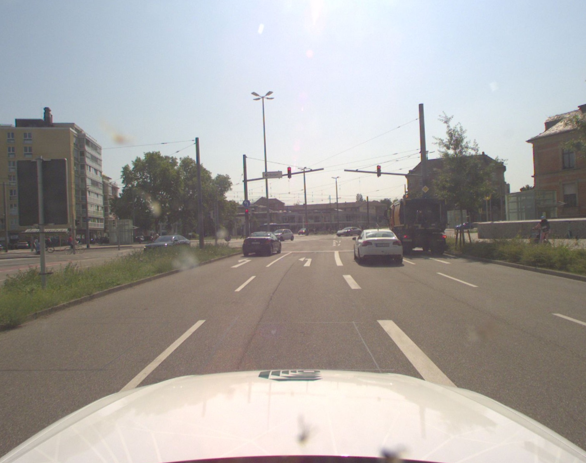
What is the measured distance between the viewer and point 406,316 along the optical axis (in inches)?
253

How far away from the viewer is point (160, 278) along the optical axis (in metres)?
12.0

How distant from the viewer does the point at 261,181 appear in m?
28.7

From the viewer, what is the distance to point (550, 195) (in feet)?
123

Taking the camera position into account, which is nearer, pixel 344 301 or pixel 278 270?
pixel 344 301

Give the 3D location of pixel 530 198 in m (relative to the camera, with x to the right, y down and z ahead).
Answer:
(23.24, -3.24, 37.47)

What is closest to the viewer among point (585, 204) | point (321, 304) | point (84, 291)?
point (321, 304)

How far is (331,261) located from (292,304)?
998 cm

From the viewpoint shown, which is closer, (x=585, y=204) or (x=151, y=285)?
(x=151, y=285)

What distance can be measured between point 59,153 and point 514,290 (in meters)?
81.9

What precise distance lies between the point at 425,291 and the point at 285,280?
4100 millimetres

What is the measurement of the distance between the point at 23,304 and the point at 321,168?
24572mm

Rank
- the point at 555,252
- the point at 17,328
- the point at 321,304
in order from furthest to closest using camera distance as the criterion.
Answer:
1. the point at 555,252
2. the point at 321,304
3. the point at 17,328

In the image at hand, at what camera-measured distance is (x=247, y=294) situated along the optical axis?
887 cm

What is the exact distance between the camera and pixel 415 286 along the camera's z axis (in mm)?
9695

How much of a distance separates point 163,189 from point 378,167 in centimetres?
6051

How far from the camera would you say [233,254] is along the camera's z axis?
870 inches

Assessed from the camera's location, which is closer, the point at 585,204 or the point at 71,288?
the point at 71,288

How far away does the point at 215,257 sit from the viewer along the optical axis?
1928 centimetres

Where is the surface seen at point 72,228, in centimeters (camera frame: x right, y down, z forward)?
(-547, -7, 920)

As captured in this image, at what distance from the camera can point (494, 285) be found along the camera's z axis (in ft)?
32.0

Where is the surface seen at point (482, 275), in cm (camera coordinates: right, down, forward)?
(579, 132, 1169)

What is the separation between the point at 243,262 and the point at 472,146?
45.6 feet
